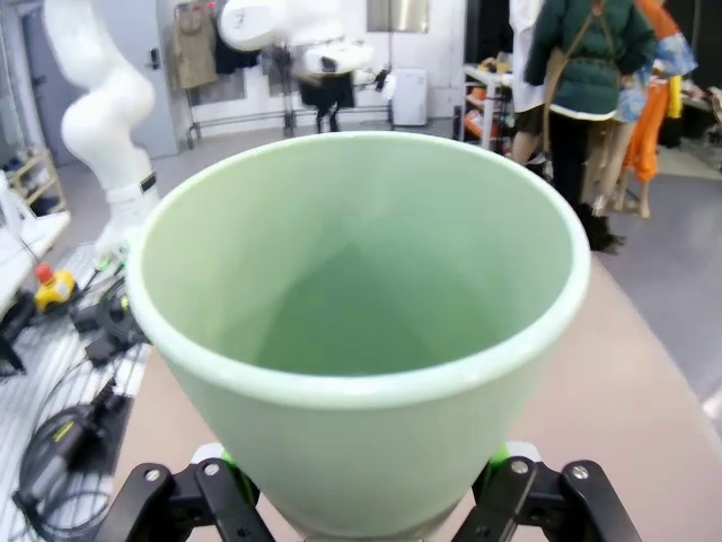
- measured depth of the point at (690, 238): 2143 mm
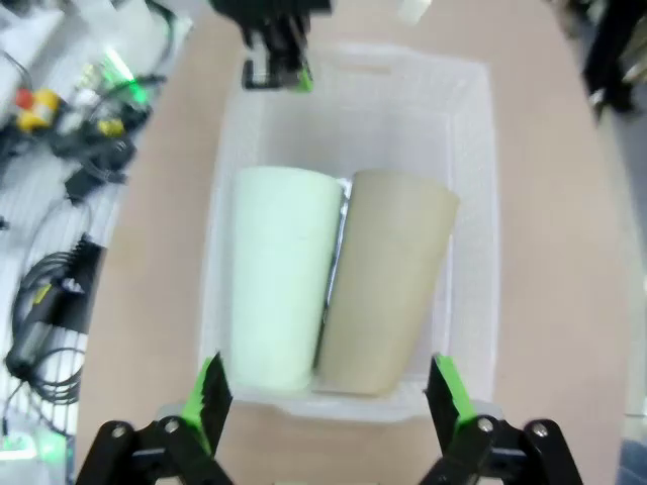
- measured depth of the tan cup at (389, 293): 238 mm
